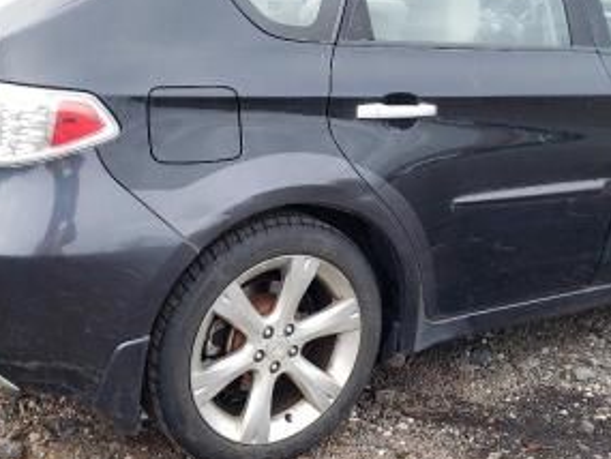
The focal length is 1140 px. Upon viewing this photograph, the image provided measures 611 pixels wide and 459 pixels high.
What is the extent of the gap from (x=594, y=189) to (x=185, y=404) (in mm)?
1473

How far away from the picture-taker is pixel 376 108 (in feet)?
10.1

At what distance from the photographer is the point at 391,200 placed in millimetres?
3139

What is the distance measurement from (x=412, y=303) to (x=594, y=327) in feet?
3.93

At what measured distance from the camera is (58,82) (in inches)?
107

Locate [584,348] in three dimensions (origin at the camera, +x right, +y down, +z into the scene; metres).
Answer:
(0.99, 0.42, 4.05)

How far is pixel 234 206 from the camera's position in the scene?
112 inches

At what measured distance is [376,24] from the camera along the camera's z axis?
3.16 metres

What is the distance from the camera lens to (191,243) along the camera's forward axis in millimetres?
2792

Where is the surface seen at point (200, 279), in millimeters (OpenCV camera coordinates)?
(-261, 125, 2874)

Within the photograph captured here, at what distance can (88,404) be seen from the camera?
114 inches

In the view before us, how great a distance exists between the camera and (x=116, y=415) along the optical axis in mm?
2910

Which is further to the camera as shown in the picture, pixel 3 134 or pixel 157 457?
pixel 157 457

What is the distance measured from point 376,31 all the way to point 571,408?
4.51ft

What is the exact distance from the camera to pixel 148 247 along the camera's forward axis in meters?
2.75

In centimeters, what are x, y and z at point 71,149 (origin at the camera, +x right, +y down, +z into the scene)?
(-55, -19, 271)

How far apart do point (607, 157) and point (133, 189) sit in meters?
1.59

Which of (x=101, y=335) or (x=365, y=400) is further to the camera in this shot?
(x=365, y=400)

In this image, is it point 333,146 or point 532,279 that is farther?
point 532,279

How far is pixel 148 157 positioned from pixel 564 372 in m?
1.79

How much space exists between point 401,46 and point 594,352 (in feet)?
4.83
